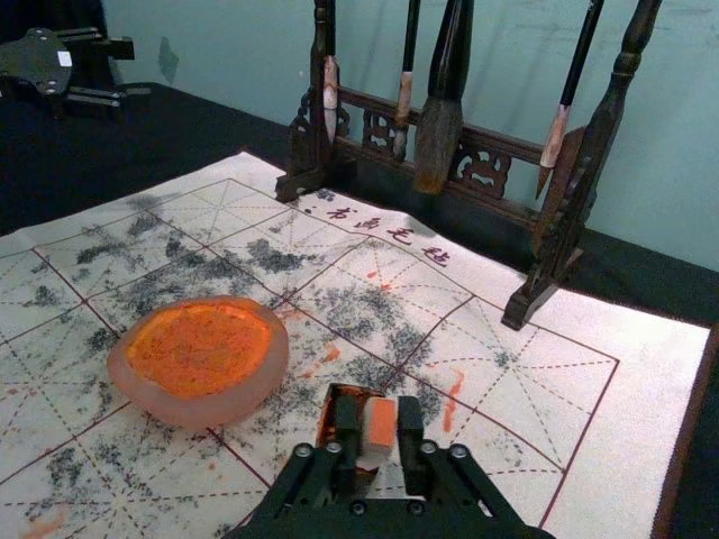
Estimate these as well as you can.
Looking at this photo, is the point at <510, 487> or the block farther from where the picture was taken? the point at <510, 487>
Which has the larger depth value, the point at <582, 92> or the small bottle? I don't see the small bottle anywhere in the frame.
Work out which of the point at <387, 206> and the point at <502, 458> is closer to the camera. the point at <502, 458>
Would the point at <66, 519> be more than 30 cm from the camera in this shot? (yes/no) no
